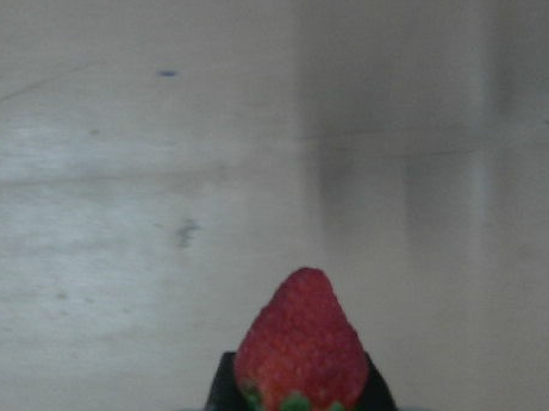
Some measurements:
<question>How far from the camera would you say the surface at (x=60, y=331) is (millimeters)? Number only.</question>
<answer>222</answer>
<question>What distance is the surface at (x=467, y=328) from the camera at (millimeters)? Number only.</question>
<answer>225</answer>
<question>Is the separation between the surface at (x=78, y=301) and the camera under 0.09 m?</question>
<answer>nope</answer>
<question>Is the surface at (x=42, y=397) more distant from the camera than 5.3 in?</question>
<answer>yep</answer>
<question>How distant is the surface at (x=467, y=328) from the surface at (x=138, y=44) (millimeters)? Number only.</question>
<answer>166</answer>
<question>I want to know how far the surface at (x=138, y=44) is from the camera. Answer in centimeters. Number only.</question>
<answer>18.8</answer>
